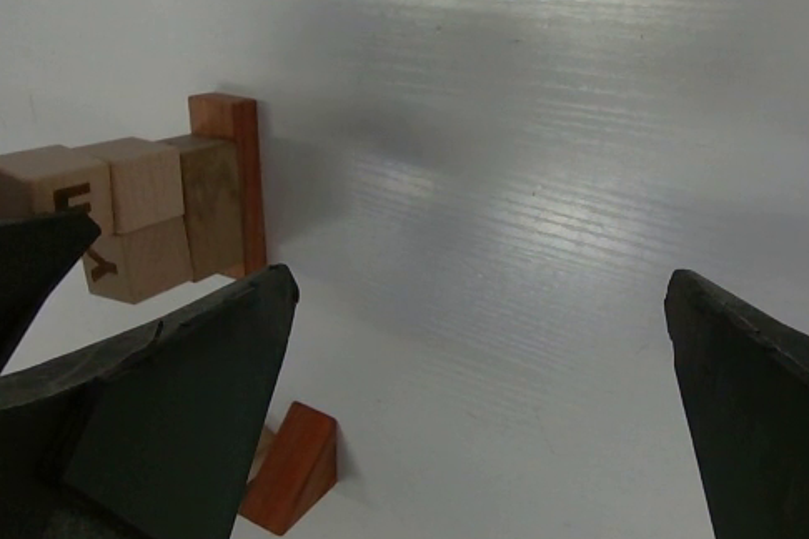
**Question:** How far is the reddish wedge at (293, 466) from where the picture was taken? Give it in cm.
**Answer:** approximately 33.0 centimeters

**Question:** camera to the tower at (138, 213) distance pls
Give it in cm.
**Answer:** approximately 25.8 centimeters

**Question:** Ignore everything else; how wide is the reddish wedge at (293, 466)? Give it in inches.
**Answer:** approximately 1.4 inches

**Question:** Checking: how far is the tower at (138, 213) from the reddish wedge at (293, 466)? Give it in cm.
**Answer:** approximately 15.3 centimeters

